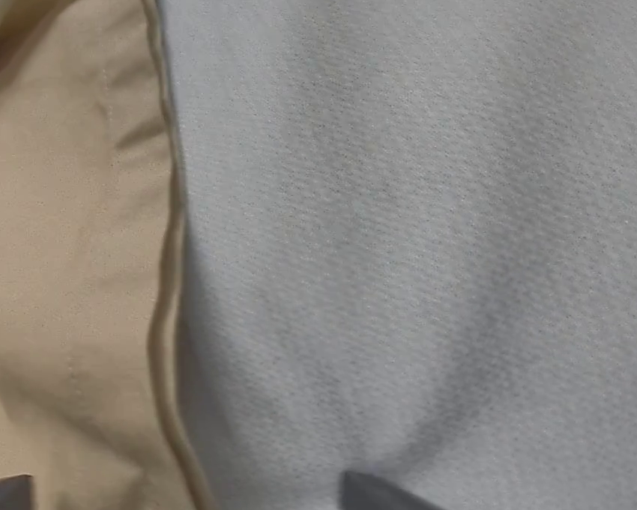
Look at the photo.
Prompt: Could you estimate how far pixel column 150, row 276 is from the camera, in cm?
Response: 8.6 centimetres.

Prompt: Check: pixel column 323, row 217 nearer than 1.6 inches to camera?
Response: Nope.

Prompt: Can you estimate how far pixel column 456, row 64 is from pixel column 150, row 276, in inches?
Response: 3.4 inches.

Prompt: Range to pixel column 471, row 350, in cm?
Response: 7.6 centimetres.

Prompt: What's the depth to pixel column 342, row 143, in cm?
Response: 8.9 centimetres.

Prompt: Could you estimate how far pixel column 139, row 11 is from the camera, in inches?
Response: 4.4 inches.

